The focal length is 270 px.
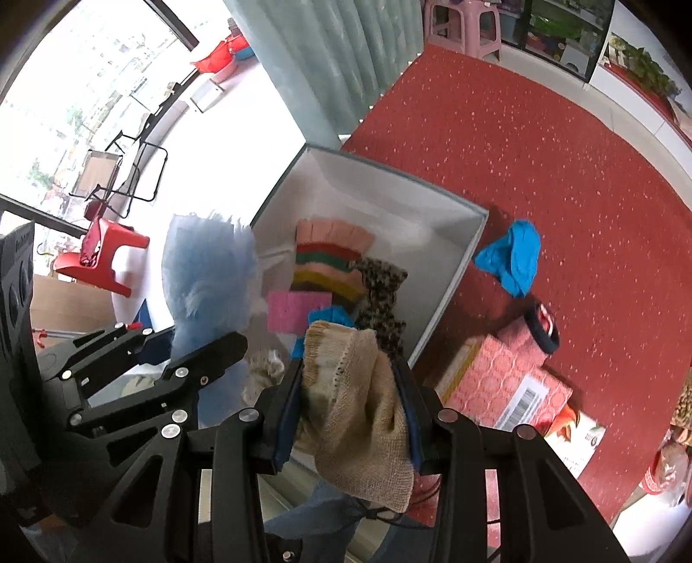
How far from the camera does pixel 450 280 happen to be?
0.287m

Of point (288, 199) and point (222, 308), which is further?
point (288, 199)

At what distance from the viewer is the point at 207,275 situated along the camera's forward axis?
0.108 metres

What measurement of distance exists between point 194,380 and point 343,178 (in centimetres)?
26.5

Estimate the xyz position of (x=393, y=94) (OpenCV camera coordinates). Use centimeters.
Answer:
(7.5, -33.5, 34.8)

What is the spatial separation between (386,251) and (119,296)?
5.850 ft

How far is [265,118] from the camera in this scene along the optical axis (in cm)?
114.6

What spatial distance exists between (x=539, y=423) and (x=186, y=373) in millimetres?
196

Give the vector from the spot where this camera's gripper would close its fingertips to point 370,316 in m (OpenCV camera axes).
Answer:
(0.019, -0.017, 0.121)

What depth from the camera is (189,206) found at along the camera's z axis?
1.160 meters

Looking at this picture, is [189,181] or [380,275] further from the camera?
[189,181]

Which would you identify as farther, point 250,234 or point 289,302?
point 289,302

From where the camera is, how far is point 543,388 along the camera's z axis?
12.2 cm

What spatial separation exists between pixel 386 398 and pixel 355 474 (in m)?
0.031

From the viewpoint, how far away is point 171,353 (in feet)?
0.388

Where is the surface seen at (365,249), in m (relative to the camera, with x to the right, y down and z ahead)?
(0.020, -0.055, 0.312)

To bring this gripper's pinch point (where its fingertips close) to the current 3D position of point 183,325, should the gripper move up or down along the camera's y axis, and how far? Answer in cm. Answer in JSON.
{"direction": "up", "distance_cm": 2.2}

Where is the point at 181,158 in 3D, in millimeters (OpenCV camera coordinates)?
(-1050, -862, 1274)

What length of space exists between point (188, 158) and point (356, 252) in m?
1.575

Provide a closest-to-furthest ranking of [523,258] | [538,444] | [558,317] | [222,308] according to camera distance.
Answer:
[538,444], [222,308], [523,258], [558,317]

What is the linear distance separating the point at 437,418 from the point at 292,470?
626 mm

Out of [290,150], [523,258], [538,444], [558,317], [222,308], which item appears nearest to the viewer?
[538,444]

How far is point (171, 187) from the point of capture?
124.2 cm

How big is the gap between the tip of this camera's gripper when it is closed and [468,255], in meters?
0.140

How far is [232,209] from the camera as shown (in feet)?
3.510

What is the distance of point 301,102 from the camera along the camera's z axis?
657 millimetres

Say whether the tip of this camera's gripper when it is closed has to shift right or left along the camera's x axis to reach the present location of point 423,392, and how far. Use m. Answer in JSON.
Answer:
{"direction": "right", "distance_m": 0.026}
